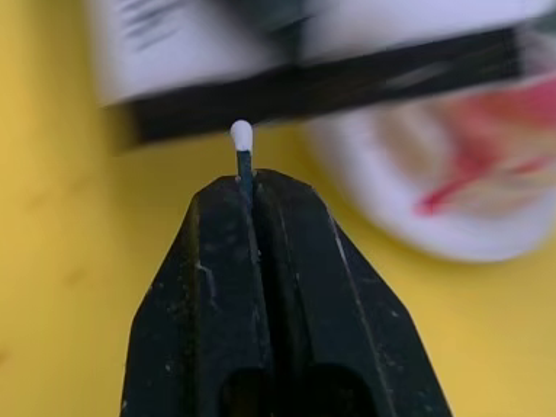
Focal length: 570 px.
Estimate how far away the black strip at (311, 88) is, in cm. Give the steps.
Actual size ≈ 8.2 cm
Opposite edges: (122, 124), (532, 48)
Size in pixels = √((532 − 122)² + (124 − 48)²) = 417 px
Depth = focal length × actual size ÷ size in pixels = 570 × 8.2 ÷ 417 = 11.2 cm
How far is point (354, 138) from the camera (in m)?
0.199
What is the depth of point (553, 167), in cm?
16.8
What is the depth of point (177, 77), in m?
0.114
